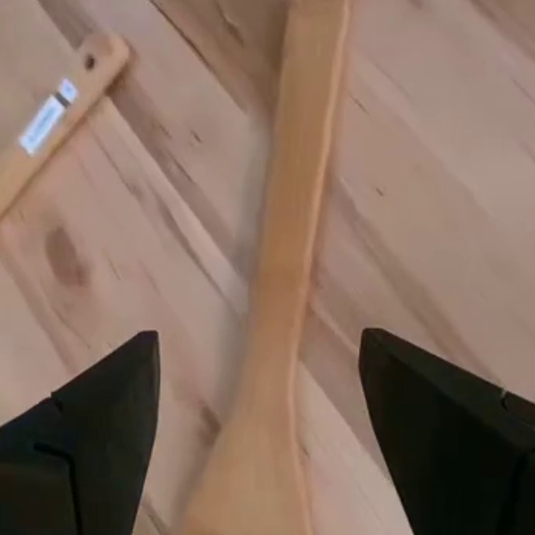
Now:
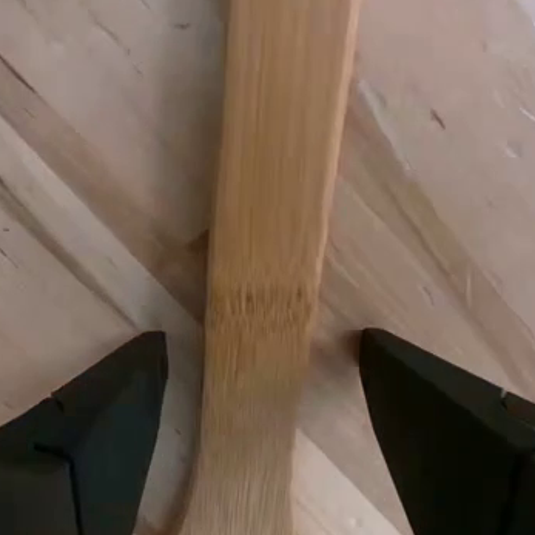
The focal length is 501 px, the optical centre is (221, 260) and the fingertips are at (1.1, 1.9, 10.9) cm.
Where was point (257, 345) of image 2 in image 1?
[275, 302]
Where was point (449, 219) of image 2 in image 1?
[388, 245]
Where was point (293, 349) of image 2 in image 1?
[292, 299]
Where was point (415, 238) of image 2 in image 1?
[370, 255]
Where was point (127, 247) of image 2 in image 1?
[221, 252]
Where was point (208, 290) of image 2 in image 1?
[257, 270]
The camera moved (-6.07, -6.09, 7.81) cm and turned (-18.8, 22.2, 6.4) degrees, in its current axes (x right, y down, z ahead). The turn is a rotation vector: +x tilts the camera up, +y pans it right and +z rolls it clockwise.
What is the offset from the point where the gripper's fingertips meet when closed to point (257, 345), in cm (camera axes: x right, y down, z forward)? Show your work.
Same point in image 1: (275, 302)
Lens distortion: small
With the camera's turn undone = (275, 302) rotated by (18.8, -22.2, -6.4) degrees = (69, 137)
Shift in y = 137 - 345 = -208 px
Pixels from centre = 137 - 260 = -123 px
Depth = (focal length * move down - pixels from centre * move ahead) / shift = (501 * (-6.09) - (-123) * 7.81) / (-208) = (-3051.09 - (-960.63)) / (-208) = -2090.46 / (-208) = 10.1 cm
Right of the camera = (x - centre x) * depth / focal length = (257 - 221) * 10.1 / 501 = 0.7 cm
Down from the camera = (y - centre y) * depth / focal length = (345 - 260) * 10.1 / 501 = 1.7 cm
From the fingertips = (right, down, depth) - fingertips = (0.7, 1.7, 10.1) - (1.1, 1.9, 10.9) = (-0.4, -0.2, -0.8) cm
Between the fingers? yes
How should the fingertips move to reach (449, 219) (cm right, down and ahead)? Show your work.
Same point in image 1: (388, 245)
Lens distortion: small
With the camera's turn undone = (388, 245) rotated by (18.8, -22.2, -6.4) degrees = (179, 68)
Shift in x = 179 - 449 = -270 px
Pixels from centre = 179 - 221 = -42 px
Depth = (focal length * move right - pixels from centre * move ahead) / shift = (501 * (-6.07) - (-42) * 7.81) / (-270) = (-3041.07 - (-328.02)) / (-270) = -2713.05 / (-270) = 10.0 cm
Right of the camera = (x - centre x) * depth / focal length = (449 - 221) * 10.0 / 501 = 4.6 cm
Down from the camera = (y - centre y) * depth / focal length = (219 - 260) * 10.0 / 501 = -0.8 cm
From the fingertips = (right, down, depth) - fingertips = (4.6, -0.8, 10.0) - (1.1, 1.9, 10.9) = (3.5, -2.7, -0.9) cm
Between the fingers? no
